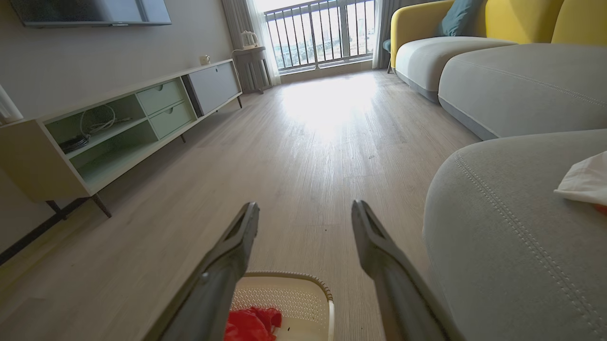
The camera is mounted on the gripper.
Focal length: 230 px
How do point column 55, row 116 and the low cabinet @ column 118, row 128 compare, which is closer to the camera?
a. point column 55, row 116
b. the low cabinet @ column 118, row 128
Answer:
a. point column 55, row 116
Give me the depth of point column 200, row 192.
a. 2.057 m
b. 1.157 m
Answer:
b. 1.157 m
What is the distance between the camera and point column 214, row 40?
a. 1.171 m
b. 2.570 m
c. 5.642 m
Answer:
b. 2.570 m
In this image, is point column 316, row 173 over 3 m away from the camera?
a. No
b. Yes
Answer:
a. No
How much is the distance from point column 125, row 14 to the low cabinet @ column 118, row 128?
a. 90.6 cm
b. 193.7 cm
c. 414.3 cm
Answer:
a. 90.6 cm
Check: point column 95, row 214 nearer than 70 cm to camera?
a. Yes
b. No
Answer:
b. No
